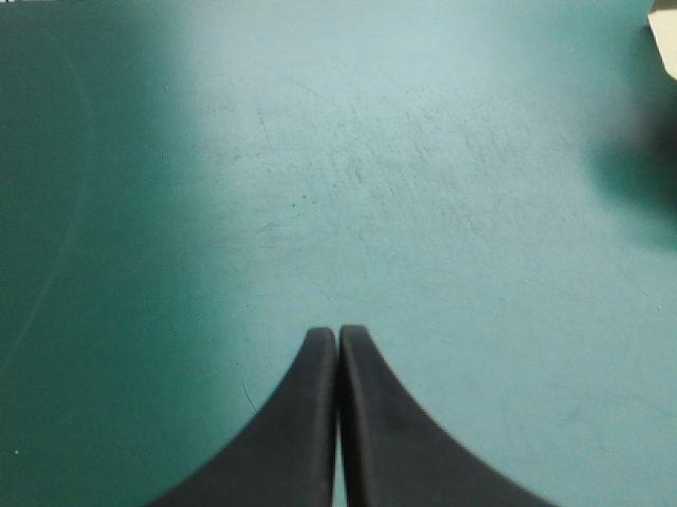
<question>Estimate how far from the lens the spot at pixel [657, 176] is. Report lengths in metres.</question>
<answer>Estimated at 0.471 metres.</answer>
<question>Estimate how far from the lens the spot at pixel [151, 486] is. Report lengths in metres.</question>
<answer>Estimated at 0.259 metres.</answer>
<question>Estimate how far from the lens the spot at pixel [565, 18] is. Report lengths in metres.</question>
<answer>Estimated at 0.716 metres.</answer>
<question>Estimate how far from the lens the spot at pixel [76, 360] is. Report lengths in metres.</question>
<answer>Estimated at 0.304 metres.</answer>
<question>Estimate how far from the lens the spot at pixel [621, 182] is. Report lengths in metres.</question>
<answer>Estimated at 0.463 metres.</answer>
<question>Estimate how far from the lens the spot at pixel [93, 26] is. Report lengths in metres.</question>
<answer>Estimated at 0.609 metres.</answer>
